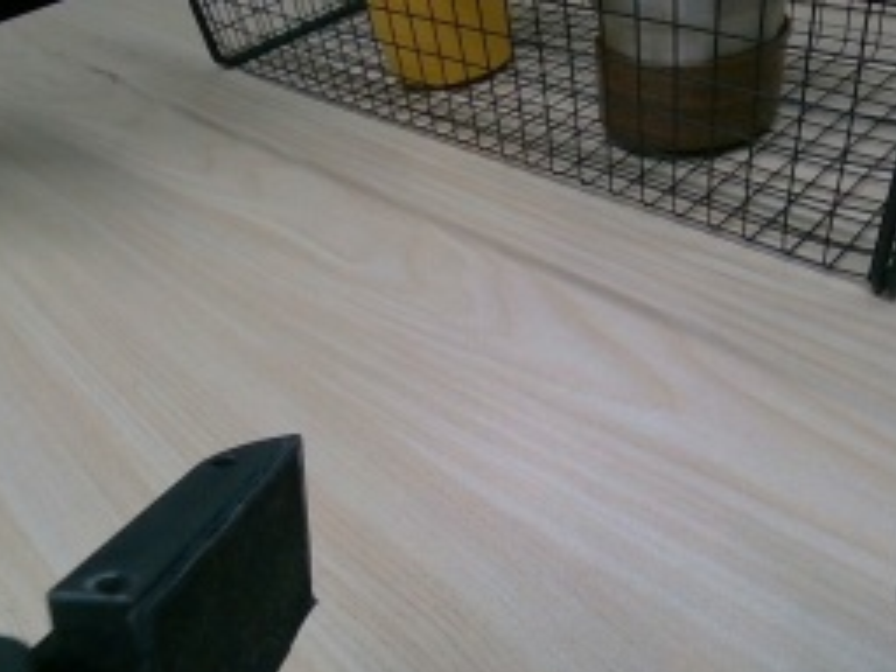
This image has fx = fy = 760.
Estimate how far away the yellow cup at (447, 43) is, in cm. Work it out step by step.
Actual span ≈ 5.8 cm
Edge pixels: (379, 43), (509, 43)
Span in the image = 509 − 379 = 130 px
Distance = focal length × actual span / span in the image = 760 × 5.8 / 130 = 33.9 cm
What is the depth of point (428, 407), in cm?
20.5
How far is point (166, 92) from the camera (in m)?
0.39
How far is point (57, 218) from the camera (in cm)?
31.0
